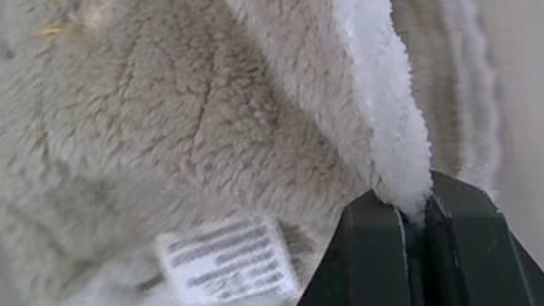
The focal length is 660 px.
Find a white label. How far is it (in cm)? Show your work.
Location: (232, 262)
Opposite edges: (169, 279), (287, 253)
Size in the image = sqrt((287 - 169)**2 + (279 - 253)**2) = 121 px
True size ~ 2.3 cm
Distance from the camera = focal length * true size / size in the image = 660 * 2.3 / 121 = 12.5 cm
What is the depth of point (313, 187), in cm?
10.8
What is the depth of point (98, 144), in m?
0.110
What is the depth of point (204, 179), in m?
0.111
